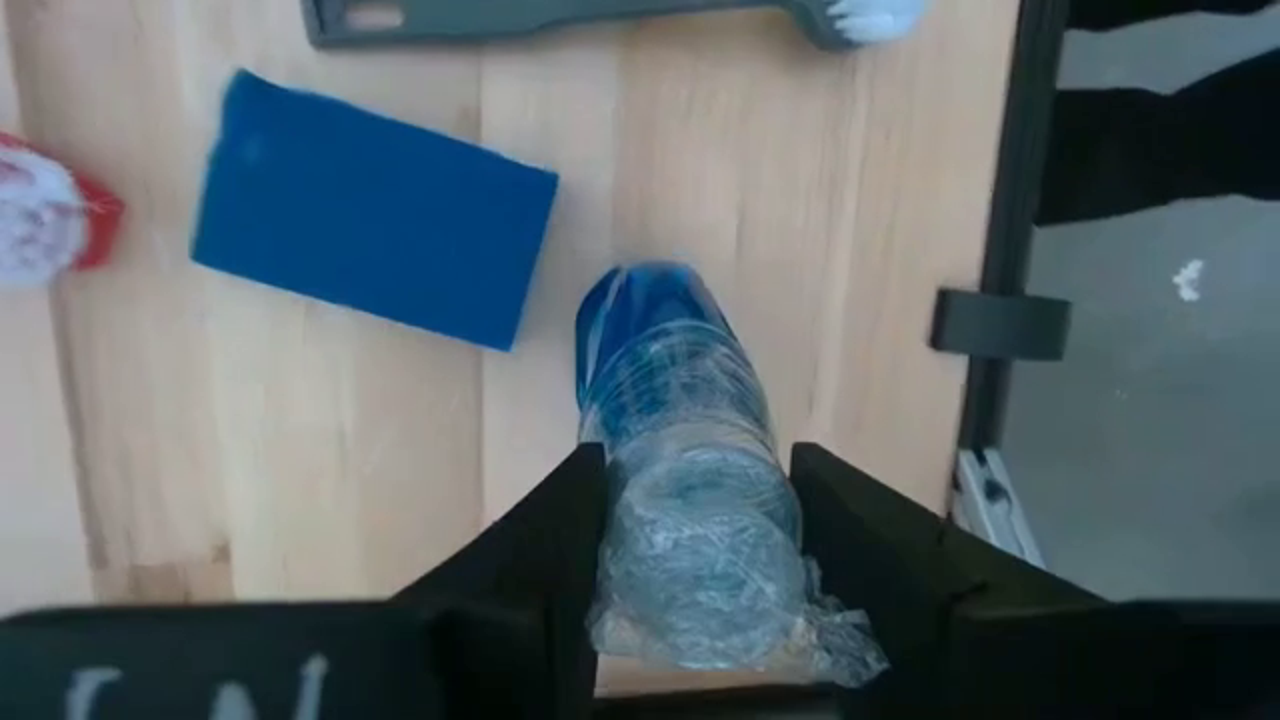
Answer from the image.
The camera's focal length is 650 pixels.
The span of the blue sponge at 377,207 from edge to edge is six centimetres.
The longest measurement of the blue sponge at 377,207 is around ten centimetres.
